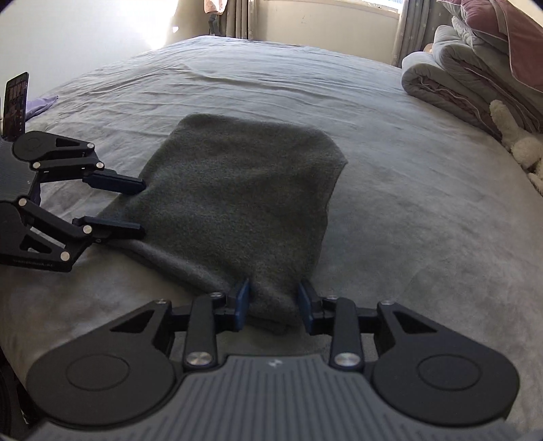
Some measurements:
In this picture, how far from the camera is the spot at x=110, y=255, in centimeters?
16.4

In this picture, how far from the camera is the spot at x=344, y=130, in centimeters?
35.3

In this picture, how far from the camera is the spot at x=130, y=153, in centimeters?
27.6

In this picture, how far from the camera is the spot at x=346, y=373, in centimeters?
4.9

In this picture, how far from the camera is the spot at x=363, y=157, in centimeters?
29.1

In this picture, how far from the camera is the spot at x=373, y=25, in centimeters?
165.7

